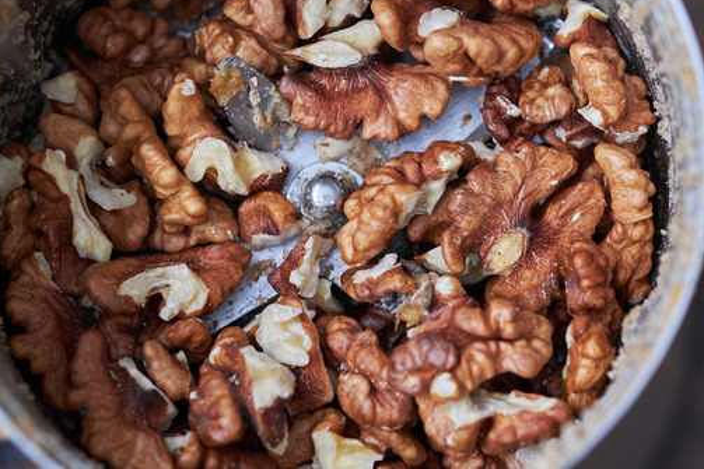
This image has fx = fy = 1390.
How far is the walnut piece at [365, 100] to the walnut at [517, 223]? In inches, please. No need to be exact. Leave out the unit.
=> 1
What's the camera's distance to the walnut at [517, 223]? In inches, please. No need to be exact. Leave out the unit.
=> 7
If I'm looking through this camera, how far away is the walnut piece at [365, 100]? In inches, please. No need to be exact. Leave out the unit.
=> 7
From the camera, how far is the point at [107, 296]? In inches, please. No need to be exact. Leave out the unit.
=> 7
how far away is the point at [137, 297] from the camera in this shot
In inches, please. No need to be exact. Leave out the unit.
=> 7
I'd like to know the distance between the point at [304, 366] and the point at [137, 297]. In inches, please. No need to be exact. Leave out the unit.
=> 1
